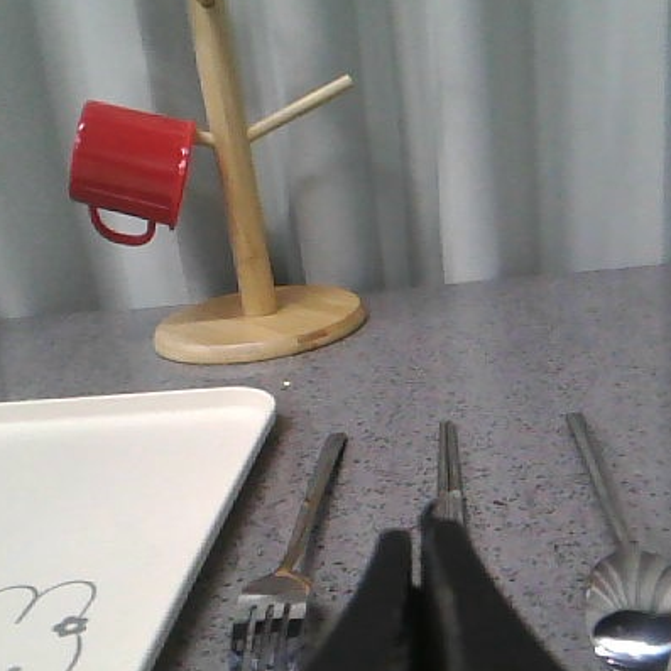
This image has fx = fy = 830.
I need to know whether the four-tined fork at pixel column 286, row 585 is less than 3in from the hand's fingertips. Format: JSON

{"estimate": false}

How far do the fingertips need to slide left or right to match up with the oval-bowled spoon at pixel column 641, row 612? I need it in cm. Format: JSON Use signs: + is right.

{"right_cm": 6.8}

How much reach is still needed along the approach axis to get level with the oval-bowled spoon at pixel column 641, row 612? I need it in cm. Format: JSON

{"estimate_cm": 11.6}

